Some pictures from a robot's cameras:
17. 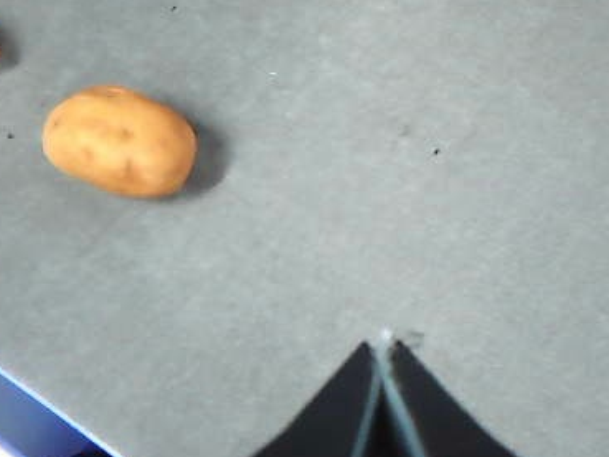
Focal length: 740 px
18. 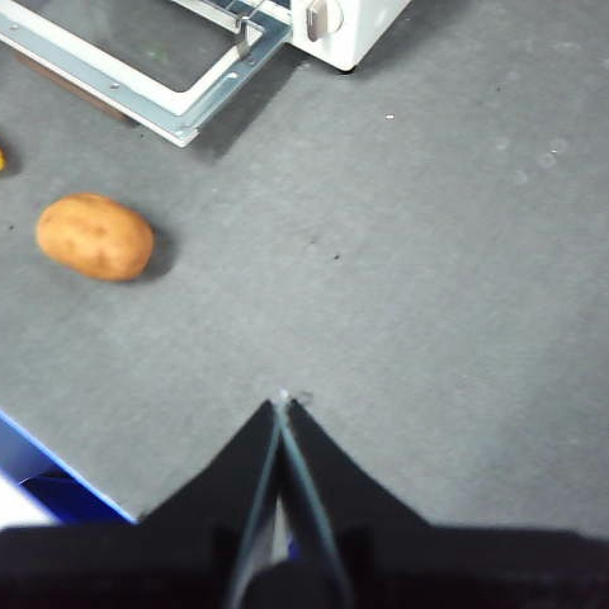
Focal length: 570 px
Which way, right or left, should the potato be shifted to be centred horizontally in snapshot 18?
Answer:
Right
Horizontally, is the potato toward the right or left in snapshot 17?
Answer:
Left
